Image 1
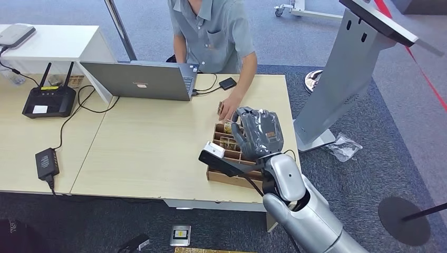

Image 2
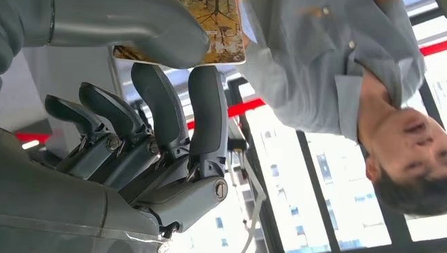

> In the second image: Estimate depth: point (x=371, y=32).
~27.0 in.
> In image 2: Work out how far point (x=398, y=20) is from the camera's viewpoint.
~28.3 in.
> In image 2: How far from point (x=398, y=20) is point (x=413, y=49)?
~3.3 in.
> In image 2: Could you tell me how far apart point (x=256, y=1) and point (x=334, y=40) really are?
~7.9 in.
